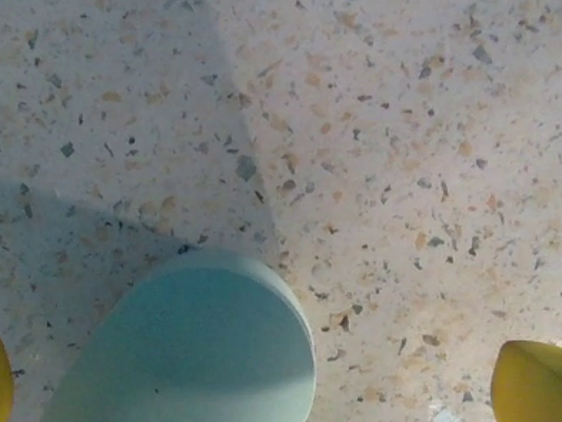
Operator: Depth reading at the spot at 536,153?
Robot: 4.7 inches.
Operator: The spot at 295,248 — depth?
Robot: 4.8 inches.
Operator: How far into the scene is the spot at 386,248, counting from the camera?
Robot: 4.8 inches.
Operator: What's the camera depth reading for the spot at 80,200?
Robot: 4.7 inches.
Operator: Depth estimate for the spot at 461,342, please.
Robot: 4.9 inches.
